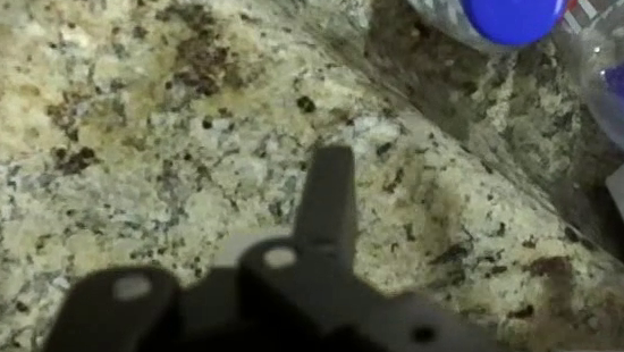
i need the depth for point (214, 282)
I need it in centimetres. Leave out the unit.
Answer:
12.4
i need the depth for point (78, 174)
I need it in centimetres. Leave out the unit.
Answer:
33.4
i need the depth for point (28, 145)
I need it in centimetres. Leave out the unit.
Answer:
33.0
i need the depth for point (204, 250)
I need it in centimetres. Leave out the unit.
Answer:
34.7
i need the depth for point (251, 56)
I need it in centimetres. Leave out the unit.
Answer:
30.6
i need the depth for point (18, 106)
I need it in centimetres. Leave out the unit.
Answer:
32.3
